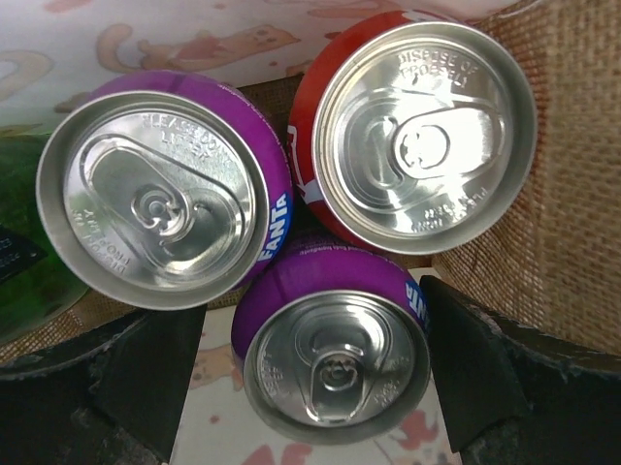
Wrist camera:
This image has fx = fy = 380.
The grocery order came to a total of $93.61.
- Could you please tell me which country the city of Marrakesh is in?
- Morocco
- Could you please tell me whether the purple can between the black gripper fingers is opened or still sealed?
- It looks still sealed.
- Which side of the fingers is the red can at (427, 135) on, and how far over, in m?
- 0.028 metres to the right
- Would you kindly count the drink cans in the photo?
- There are three drink cans.
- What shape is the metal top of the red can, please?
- Round, like a circle
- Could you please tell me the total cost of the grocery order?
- $93.61
- Say how far the tool tip is from the purple Fanta can at (155, 198). Use m.
- 0.074 metres
